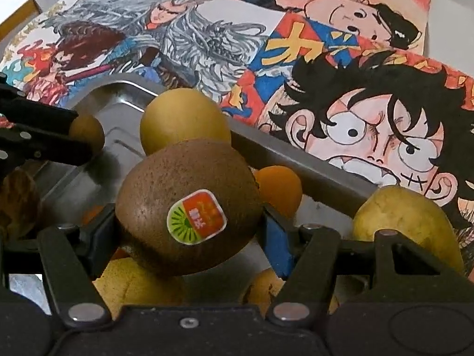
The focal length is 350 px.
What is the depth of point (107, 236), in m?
0.115
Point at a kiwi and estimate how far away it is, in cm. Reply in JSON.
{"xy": [188, 207], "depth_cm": 11.5}
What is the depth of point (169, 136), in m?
0.203
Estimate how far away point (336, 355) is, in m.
0.044
